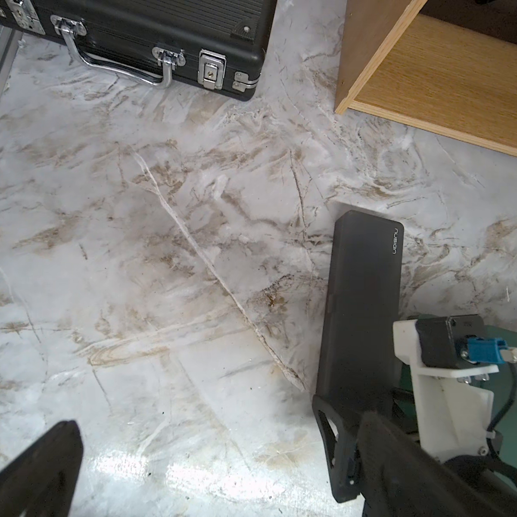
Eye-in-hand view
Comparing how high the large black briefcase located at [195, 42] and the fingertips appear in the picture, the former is higher.
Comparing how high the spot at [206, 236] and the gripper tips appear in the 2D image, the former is higher.
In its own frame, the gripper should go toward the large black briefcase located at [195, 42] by 0.9 inches left and 5.7 inches up.
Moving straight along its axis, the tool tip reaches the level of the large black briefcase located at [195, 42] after 11.1 inches.
